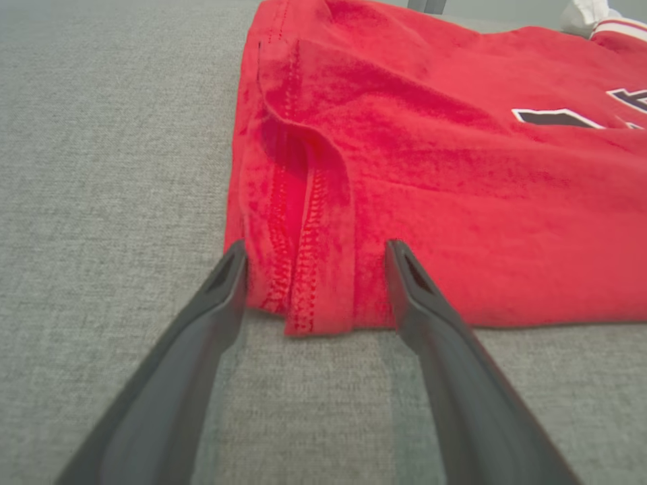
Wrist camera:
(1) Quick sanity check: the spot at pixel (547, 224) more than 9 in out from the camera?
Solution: No
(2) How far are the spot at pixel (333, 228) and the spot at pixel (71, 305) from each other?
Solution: Just about 3.4 in.
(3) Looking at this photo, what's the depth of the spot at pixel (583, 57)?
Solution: It's 8.9 in away.
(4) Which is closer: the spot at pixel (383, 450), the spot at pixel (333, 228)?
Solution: The spot at pixel (383, 450), I think.
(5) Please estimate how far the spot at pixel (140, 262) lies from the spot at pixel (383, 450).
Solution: It comes to 3.7 in.
